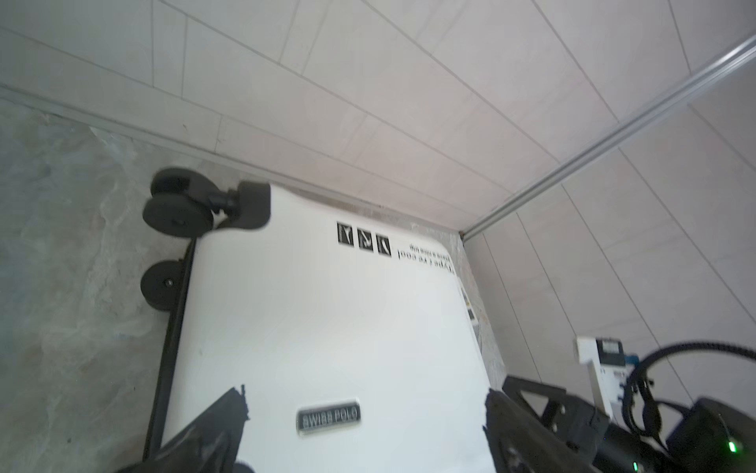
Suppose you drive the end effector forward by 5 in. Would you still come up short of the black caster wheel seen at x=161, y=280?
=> yes
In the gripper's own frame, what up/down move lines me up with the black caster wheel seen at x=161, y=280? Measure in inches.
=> 3.6 in down
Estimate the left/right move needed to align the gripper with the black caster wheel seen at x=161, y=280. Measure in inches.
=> 9.9 in to the left
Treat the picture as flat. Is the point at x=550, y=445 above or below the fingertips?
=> below
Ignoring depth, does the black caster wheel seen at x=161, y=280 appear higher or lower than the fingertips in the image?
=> higher
